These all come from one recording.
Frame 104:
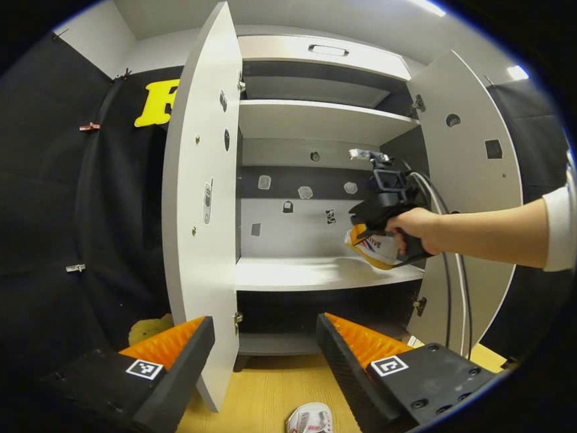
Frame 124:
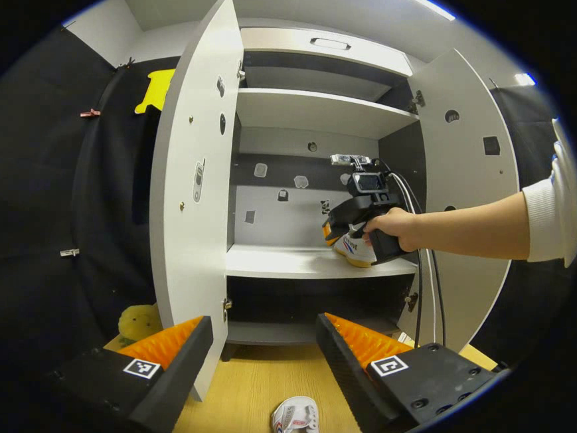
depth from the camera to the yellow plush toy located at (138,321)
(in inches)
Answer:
Approx. 17.0 in.
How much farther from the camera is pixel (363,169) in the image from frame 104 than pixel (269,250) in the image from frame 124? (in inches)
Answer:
4.2 in.
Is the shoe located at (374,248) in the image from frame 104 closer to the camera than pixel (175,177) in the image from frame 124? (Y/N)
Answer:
N.
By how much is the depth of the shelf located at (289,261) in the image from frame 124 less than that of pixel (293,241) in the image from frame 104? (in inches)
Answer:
7.3 in.
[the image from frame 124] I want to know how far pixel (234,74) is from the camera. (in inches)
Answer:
Approx. 12.8 in.
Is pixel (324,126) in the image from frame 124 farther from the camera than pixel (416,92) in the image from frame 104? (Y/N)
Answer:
Y.
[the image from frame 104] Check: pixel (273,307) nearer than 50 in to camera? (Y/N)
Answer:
Y.
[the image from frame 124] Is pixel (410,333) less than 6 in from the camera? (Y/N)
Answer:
N.
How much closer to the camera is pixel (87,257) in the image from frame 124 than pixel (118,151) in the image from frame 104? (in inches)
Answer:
4.6 in.
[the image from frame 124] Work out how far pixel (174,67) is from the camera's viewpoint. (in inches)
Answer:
Approx. 27.9 in.
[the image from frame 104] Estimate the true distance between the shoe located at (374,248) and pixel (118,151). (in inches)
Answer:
Approx. 42.0 in.
